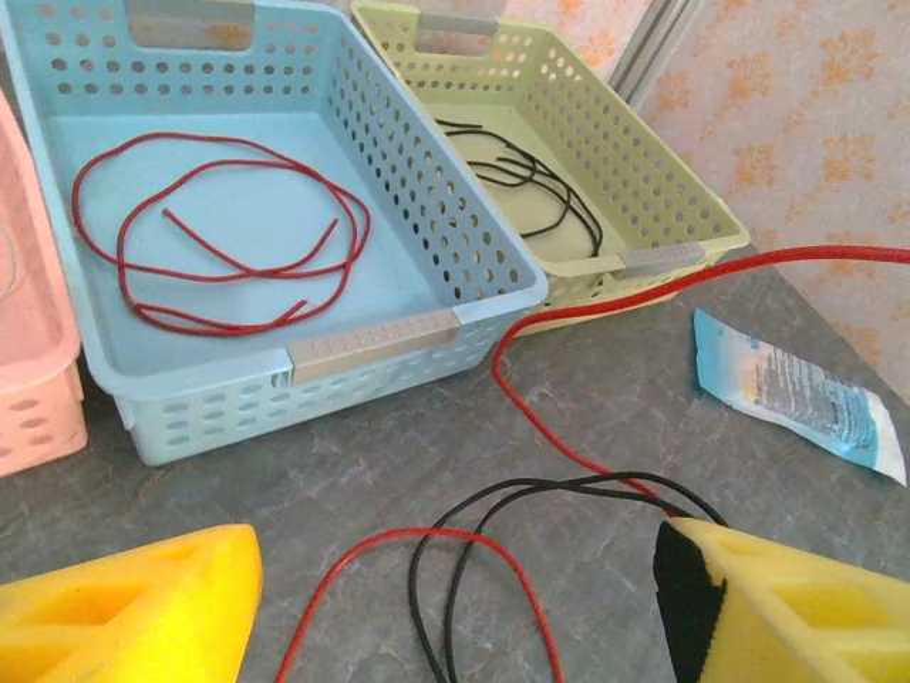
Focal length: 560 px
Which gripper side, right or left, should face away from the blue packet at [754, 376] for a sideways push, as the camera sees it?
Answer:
left
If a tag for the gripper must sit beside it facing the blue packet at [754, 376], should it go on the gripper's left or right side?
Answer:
right
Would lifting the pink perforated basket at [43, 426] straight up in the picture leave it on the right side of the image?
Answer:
no
